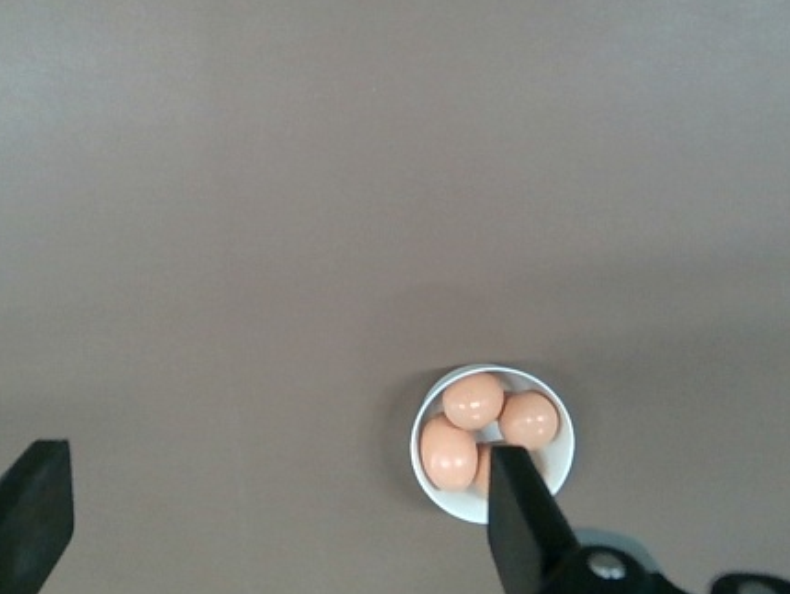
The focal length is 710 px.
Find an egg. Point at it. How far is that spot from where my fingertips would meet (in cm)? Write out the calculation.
Where the fingertips would meet: pixel (286, 460), depth ≈ 16.4 cm
Egg: pixel (445, 445), depth ≈ 51.2 cm
Forward = object depth - fingertip depth = 51.2 - 16.4 = 34.8 cm
Right of the fingertips ≈ 9.2 cm
Down from the fingertips ≈ 11.7 cm
Distance = √(forward² + right² + down²) = √(34.8² + 9.2² + 11.7²) = 37.8 cm
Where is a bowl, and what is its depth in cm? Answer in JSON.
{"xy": [465, 502], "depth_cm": 51.7}
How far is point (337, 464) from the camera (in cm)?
56.1
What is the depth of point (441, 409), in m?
0.55
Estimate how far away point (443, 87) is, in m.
0.54
